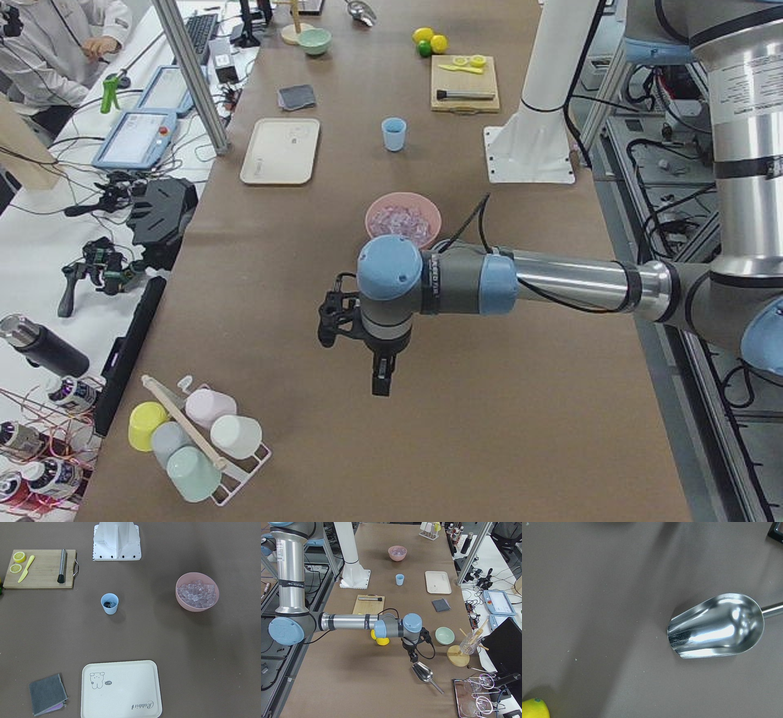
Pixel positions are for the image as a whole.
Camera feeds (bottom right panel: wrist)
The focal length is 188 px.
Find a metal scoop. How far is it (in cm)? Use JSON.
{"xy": [717, 626], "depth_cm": 29.9}
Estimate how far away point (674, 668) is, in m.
0.322
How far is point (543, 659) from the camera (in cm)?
31.7
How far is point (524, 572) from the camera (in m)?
0.317
